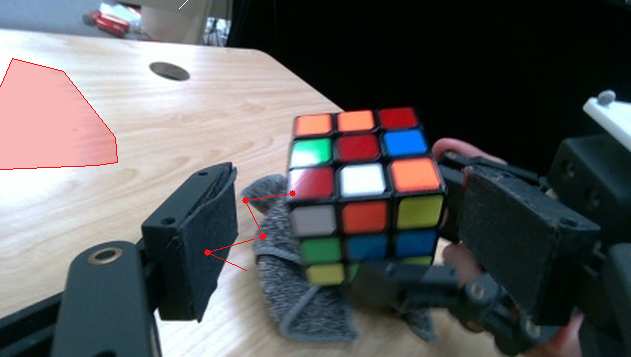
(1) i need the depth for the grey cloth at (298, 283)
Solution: 20.8 centimeters
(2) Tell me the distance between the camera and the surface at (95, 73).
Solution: 34.4 centimeters
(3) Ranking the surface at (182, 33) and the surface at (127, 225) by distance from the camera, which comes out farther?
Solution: The surface at (182, 33)
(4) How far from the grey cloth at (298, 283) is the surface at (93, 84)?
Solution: 29.8 centimeters
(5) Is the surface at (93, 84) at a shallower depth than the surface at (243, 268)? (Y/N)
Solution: N
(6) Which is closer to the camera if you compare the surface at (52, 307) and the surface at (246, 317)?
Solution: The surface at (52, 307)
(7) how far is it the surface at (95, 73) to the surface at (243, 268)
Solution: 27.7 centimeters
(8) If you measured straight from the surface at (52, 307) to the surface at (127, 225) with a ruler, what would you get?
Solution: 18.0 centimeters
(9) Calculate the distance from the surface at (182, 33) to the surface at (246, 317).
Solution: 191.3 centimeters
